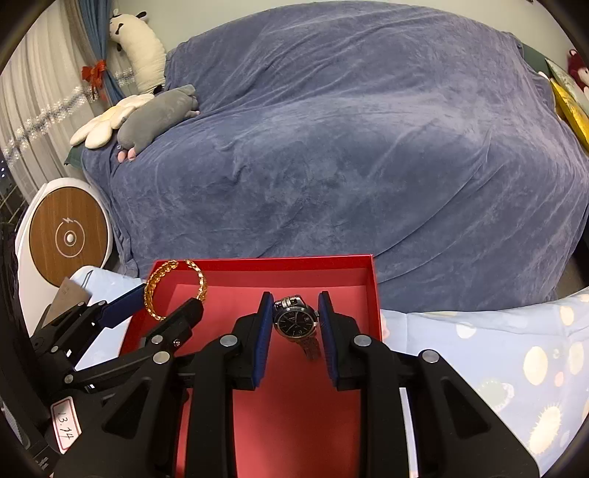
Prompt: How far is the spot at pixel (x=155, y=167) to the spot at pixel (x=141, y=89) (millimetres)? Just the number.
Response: 995

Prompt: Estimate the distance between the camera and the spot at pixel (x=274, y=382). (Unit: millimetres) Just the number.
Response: 173

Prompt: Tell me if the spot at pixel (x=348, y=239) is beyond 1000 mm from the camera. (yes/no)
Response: no

